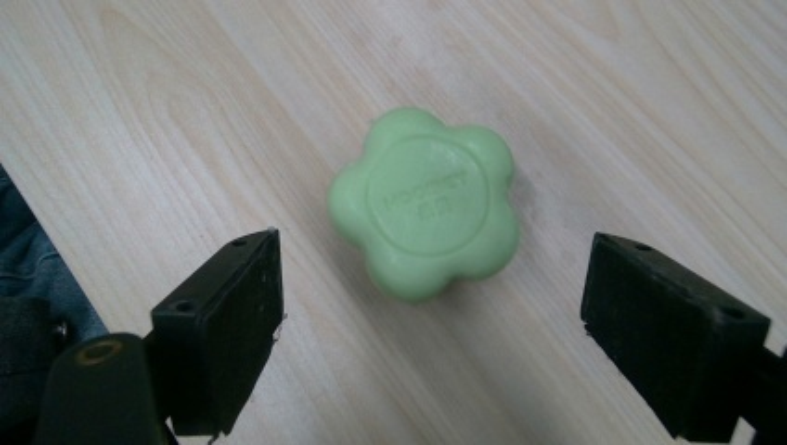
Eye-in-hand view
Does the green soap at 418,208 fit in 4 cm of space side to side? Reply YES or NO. NO
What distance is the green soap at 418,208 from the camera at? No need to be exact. 13 cm
